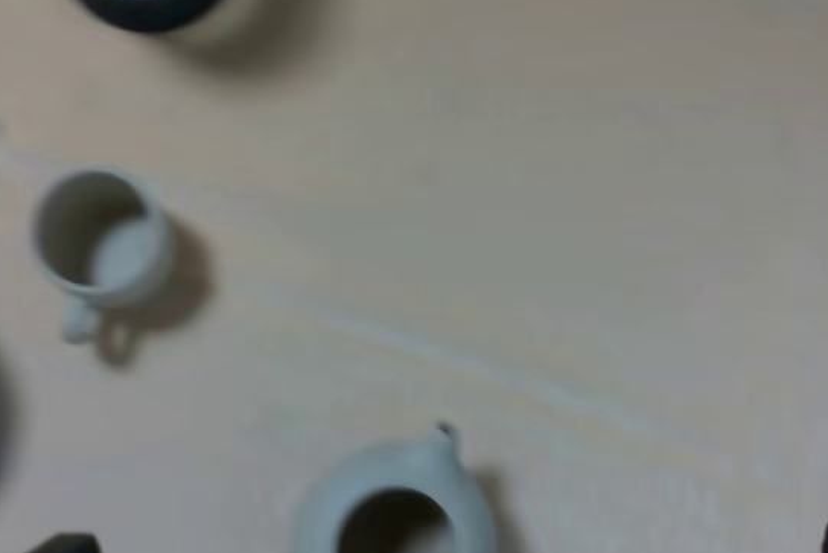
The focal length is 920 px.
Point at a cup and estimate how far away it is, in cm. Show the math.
Pixel: (101, 230)
Opposite edges: (79, 172), (125, 307)
Size in the image = √((125 − 79)² + (307 − 172)²) = 143 px
Actual size ≈ 6.1 cm
Depth = focal length × actual size / size in the image = 920 × 6.1 / 143 = 39.2 cm
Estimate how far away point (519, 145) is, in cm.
46.0
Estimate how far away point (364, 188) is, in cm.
44.8
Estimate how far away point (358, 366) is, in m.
0.435
